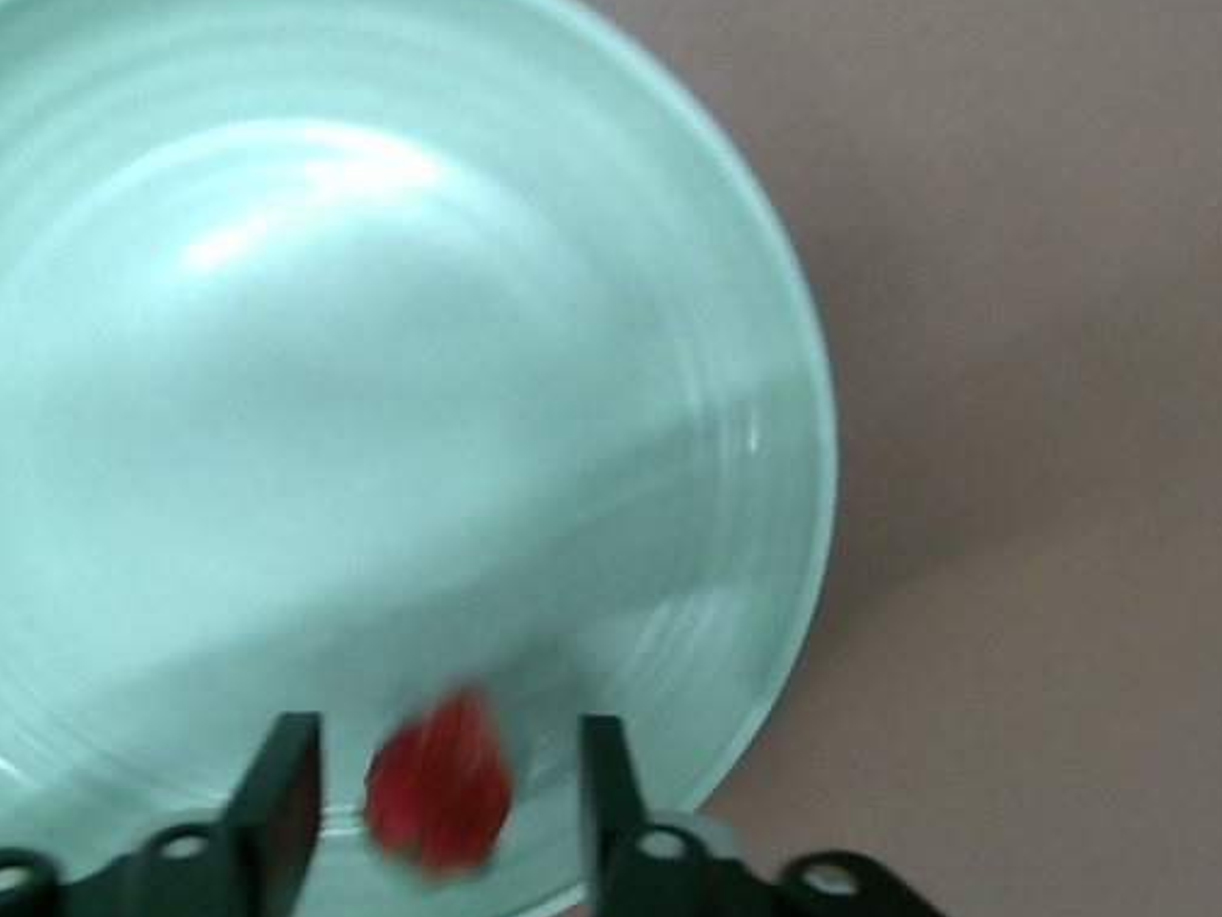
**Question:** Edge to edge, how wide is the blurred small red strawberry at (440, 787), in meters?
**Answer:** Around 0.029 m across.

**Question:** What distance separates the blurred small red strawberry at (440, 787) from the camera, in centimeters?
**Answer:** Roughly 17.7 cm.

